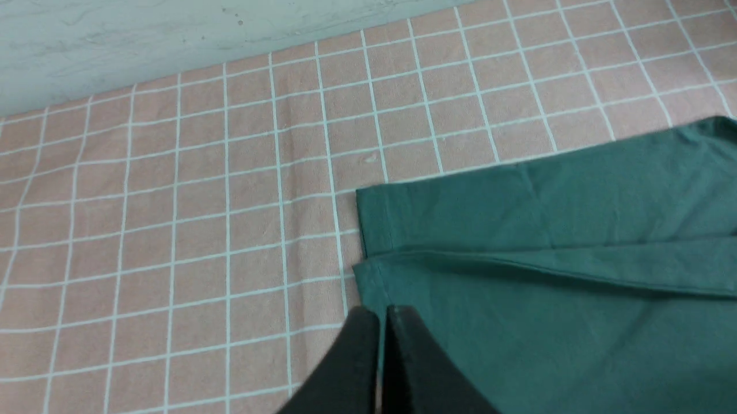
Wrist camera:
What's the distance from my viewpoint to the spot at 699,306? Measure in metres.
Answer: 0.359 metres.
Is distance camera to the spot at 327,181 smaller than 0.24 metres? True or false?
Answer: False.
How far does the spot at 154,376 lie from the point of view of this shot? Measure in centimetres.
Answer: 39.6 centimetres.
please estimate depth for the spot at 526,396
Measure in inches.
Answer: 13.8 inches.
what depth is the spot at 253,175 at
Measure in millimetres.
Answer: 464 millimetres.
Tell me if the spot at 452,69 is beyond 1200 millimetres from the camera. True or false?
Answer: False.
